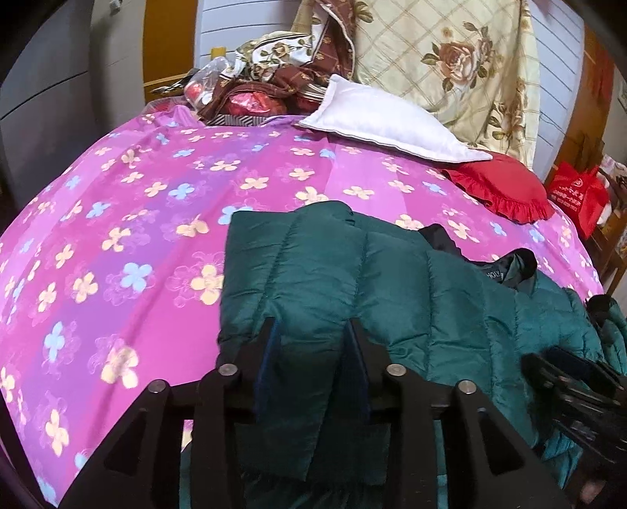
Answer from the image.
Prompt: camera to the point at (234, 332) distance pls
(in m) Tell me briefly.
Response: Somewhere near 0.115 m.

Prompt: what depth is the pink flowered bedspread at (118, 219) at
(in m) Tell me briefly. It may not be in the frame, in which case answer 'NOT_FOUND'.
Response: I'd estimate 0.236 m.

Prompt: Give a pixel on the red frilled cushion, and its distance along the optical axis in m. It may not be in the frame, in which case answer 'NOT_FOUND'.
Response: (506, 192), 0.365 m

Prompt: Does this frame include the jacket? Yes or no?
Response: yes

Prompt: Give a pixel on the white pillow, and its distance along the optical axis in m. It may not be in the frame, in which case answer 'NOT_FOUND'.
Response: (384, 121), 0.442 m

